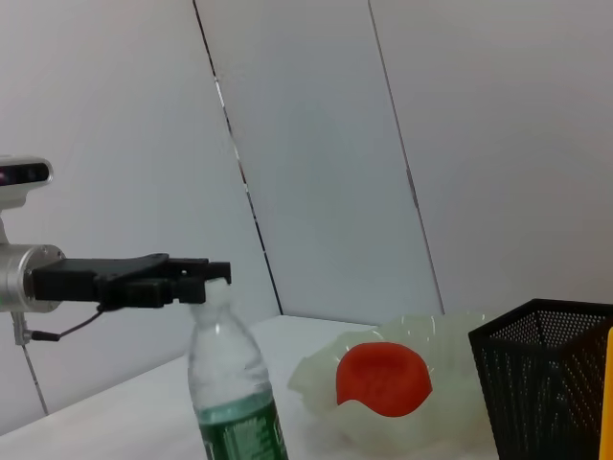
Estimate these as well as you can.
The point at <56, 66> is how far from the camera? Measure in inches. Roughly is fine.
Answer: 33 inches, roughly.
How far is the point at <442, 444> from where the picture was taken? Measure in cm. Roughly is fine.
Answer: The camera is 47 centimeters from the point at <442, 444>.
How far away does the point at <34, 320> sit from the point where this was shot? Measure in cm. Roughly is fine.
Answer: 84 centimeters from the camera.
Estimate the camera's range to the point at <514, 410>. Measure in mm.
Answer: It's roughly 377 millimeters from the lens.
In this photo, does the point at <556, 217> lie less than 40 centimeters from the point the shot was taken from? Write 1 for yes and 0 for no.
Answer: 0
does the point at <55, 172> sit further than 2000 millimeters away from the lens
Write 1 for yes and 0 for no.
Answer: 0
